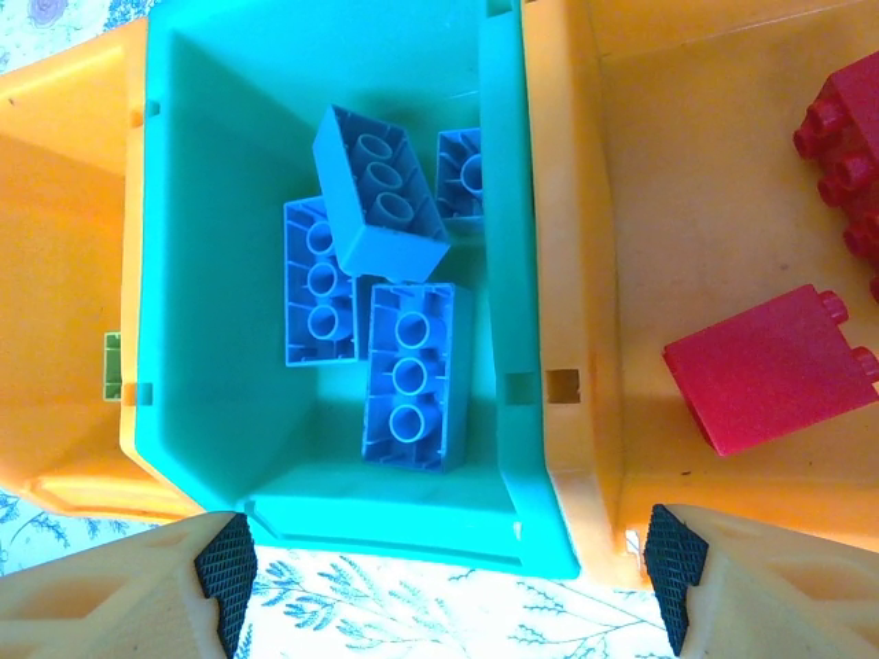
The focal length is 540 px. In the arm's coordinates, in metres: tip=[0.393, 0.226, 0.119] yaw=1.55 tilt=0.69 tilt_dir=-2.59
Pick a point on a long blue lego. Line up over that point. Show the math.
Long blue lego: pixel (389, 232)
Spot straight below the gripper: (506, 500)
Offset right in the picture ≈ -0.039 m
Offset up in the picture ≈ 0.073 m
Picture right, in the arm's axes = (cos(yaw), sin(yaw)) = (cos(1.55), sin(1.55)) = (0.021, 1.000)
Picture up, in the arm's axes = (-sin(yaw), cos(yaw)) = (-1.000, 0.021)
Move = offset right × picture right + offset up × picture up = -0.039 × (0.021, 1.000) + 0.073 × (-1.000, 0.021) = (-0.074, -0.037) m
New position = tip + move = (0.393, 0.226) + (-0.074, -0.037) = (0.319, 0.189) m
Distance to move = √((-0.074)² + (-0.037)²) = 0.083 m
Lined up before moving (within 0.02 m)? 0.083 ≥ 0.02, so no
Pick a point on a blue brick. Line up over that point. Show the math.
Blue brick: pixel (327, 312)
Spot straight below the gripper: (506, 500)
Offset right in the picture ≈ -0.082 m
Offset up in the picture ≈ 0.056 m
Picture right, in the arm's axes = (cos(yaw), sin(yaw)) = (cos(1.55), sin(1.55)) = (0.021, 1.000)
Picture up, in the arm's axes = (-sin(yaw), cos(yaw)) = (-1.000, 0.021)
Move = offset right × picture right + offset up × picture up = -0.082 × (0.021, 1.000) + 0.056 × (-1.000, 0.021) = (-0.058, -0.081) m
New position = tip + move = (0.393, 0.226) + (-0.058, -0.081) = (0.335, 0.145) m
Distance to move = √((-0.058)² + (-0.081)²) = 0.100 m
Lined up before moving (within 0.02 m)? 0.100 ≥ 0.02, so no
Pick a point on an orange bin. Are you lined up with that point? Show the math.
Orange bin: pixel (72, 109)
Spot straight below the gripper: (506, 500)
Offset right in the picture ≈ -0.170 m
Offset up in the picture ≈ 0.137 m
Picture right, in the arm's axes = (cos(yaw), sin(yaw)) = (cos(1.55), sin(1.55)) = (0.021, 1.000)
Picture up, in the arm's axes = (-sin(yaw), cos(yaw)) = (-1.000, 0.021)
Move = offset right × picture right + offset up × picture up = -0.170 × (0.021, 1.000) + 0.137 × (-1.000, 0.021) = (-0.141, -0.167) m
New position = tip + move = (0.393, 0.226) + (-0.141, -0.167) = (0.252, 0.059) m
Distance to move = √((-0.141)² + (-0.167)²) = 0.219 m
Lined up (within 0.02 m)? 0.219 ≥ 0.02, so no
